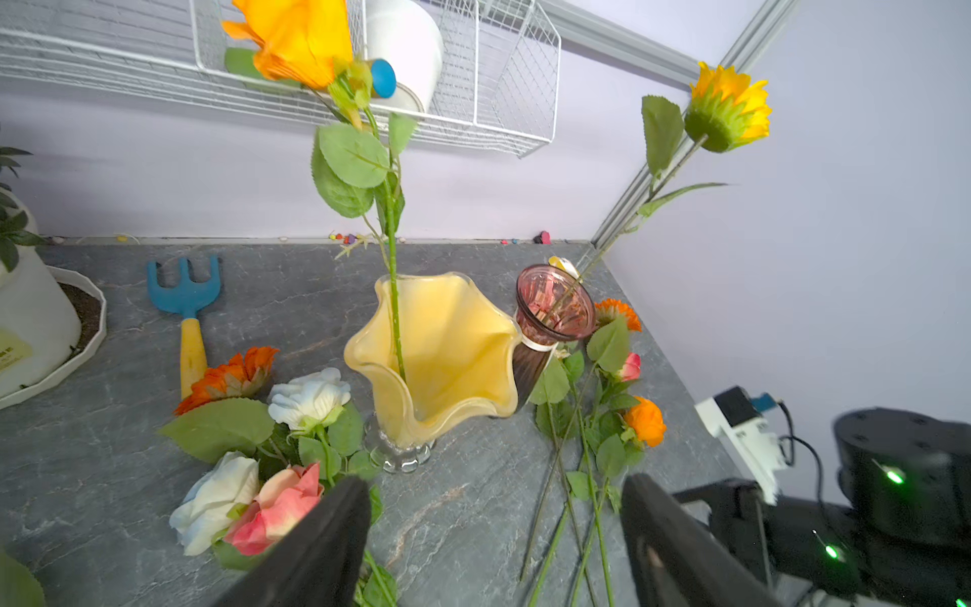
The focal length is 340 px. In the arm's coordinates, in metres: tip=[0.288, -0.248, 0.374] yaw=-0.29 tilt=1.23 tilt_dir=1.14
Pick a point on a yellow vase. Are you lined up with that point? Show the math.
Yellow vase: pixel (460, 336)
Spot straight below the gripper: (361, 591)
Error right in the picture ≈ 0.036 m
Error up in the picture ≈ 0.176 m
Picture right, in the arm's axes = (cos(yaw), sin(yaw)) = (cos(-0.29), sin(-0.29)) = (0.958, -0.286)
Picture up, in the arm's axes = (-sin(yaw), cos(yaw)) = (0.286, 0.958)
Move = error right · picture right + error up · picture up = 0.036 · (0.958, -0.286) + 0.176 · (0.286, 0.958) = (0.085, 0.158) m
New position = tip + move = (0.288, -0.248) + (0.085, 0.158) = (0.373, -0.090) m
Length of the move = √(0.085² + 0.158²) = 0.179 m
Lined up (within 0.02 m)? 0.179 ≥ 0.02, so no
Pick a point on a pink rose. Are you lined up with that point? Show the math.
Pink rose: pixel (288, 496)
Spot straight below the gripper: (361, 591)
Error right in the picture ≈ -0.084 m
Error up in the picture ≈ 0.059 m
Picture right, in the arm's axes = (cos(yaw), sin(yaw)) = (cos(-0.29), sin(-0.29)) = (0.958, -0.286)
Picture up, in the arm's axes = (-sin(yaw), cos(yaw)) = (0.286, 0.958)
Move = error right · picture right + error up · picture up = -0.084 · (0.958, -0.286) + 0.059 · (0.286, 0.958) = (-0.064, 0.081) m
New position = tip + move = (0.288, -0.248) + (-0.064, 0.081) = (0.224, -0.167) m
Length of the move = √((-0.064)² + 0.081²) = 0.103 m
Lined up (within 0.02 m)? 0.103 ≥ 0.02, so no
